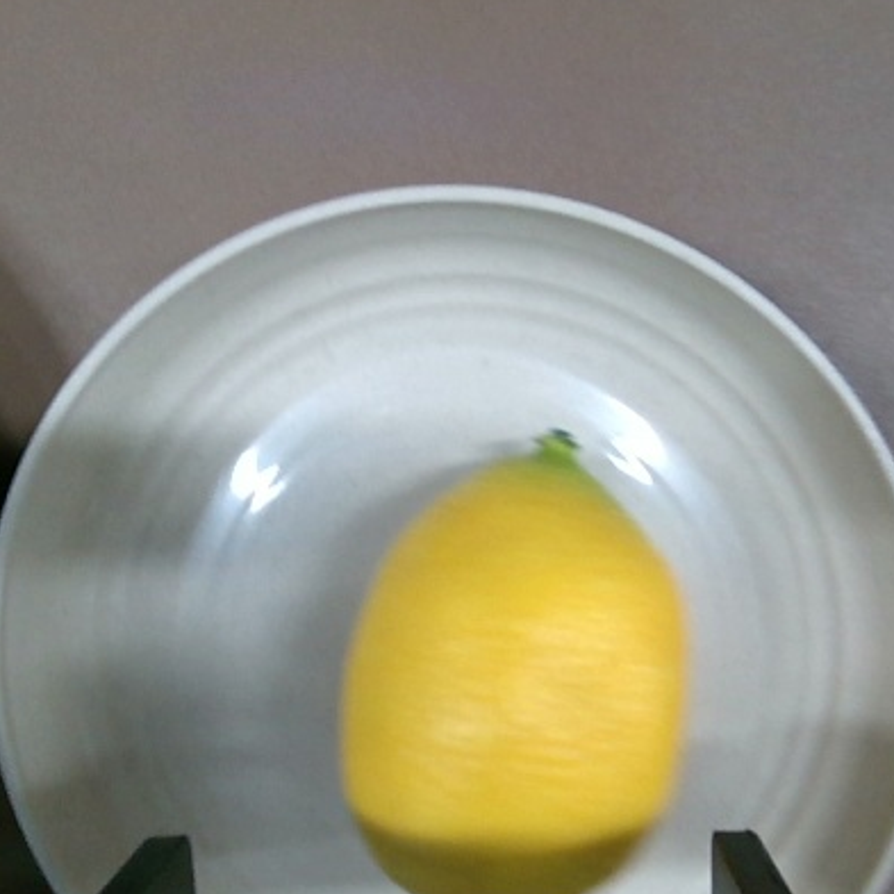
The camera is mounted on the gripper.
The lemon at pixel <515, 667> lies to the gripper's right.
